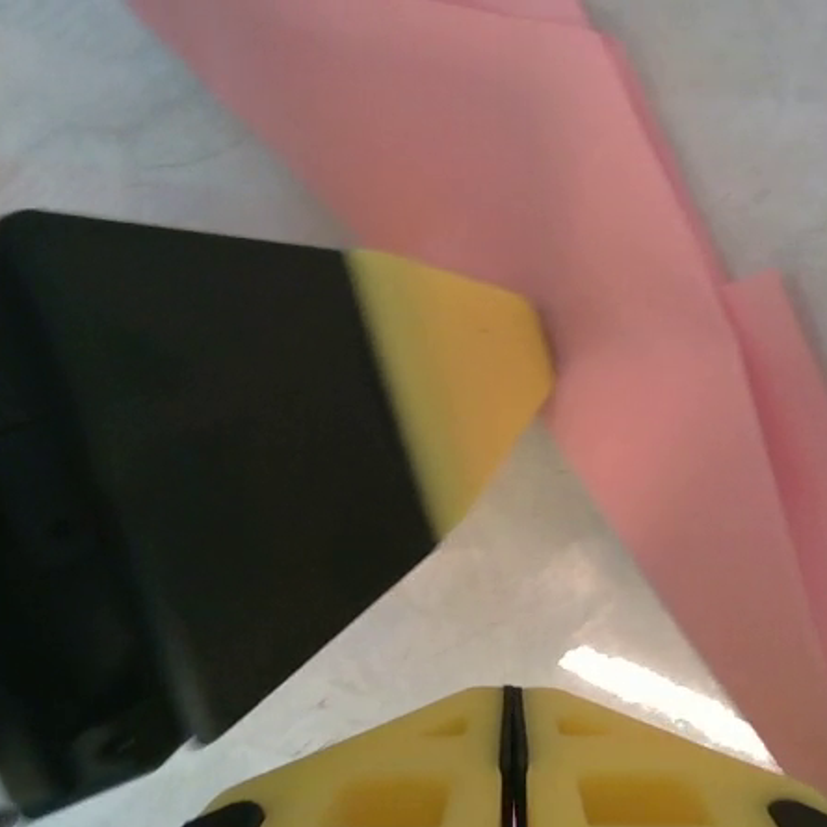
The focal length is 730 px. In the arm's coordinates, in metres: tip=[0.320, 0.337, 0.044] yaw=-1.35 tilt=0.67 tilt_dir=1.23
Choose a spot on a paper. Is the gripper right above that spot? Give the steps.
Paper: pixel (471, 134)
Spot straight below the gripper: (621, 643)
Offset right in the image ≈ -0.026 m
Offset up in the image ≈ 0.084 m
Image right, in the arm's axes = (cos(yaw), sin(yaw)) = (cos(-1.35), sin(-1.35)) = (0.219, -0.976)
Image up, in the arm's axes = (-sin(yaw), cos(yaw)) = (0.976, 0.219)
Move = offset right × image right + offset up × image up = -0.026 × (0.219, -0.976) + 0.084 × (0.976, 0.219) = (0.076, 0.044) m
New position = tip + move = (0.320, 0.337) + (0.076, 0.044) = (0.396, 0.381) m
Length of the move = √(0.076² + 0.044²) = 0.088 m
Lined up (within 0.02 m)? 0.088 ≥ 0.02, so no
